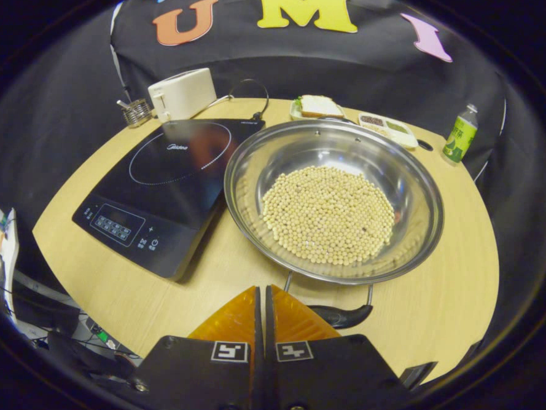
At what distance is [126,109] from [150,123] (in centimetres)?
11.3

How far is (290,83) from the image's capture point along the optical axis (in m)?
0.618

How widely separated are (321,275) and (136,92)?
3.634 feet

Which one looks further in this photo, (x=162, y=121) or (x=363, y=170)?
(x=162, y=121)

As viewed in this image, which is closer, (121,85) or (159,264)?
(159,264)

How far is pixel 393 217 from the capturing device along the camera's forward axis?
9.83 inches

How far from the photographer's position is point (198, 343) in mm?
61

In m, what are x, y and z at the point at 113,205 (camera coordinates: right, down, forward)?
(-0.233, -0.002, 0.224)

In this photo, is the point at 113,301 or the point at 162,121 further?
the point at 162,121

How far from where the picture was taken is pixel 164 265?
6.95 inches

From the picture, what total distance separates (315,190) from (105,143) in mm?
697

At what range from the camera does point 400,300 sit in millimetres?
185

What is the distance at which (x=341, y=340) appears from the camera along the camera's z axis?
0.066 meters

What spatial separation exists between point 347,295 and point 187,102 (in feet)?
2.039

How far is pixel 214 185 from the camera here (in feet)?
0.827

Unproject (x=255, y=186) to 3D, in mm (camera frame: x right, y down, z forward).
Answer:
(-23, -29, 273)

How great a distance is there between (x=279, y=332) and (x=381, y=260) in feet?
0.561

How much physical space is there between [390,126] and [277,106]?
1.150ft

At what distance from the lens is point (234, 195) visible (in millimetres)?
224

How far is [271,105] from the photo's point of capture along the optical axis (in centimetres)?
56.7

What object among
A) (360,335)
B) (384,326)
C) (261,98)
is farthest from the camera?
(261,98)

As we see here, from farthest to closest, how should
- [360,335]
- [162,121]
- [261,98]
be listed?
[261,98] → [162,121] → [360,335]

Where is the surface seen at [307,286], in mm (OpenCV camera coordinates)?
(41, 107, 211)
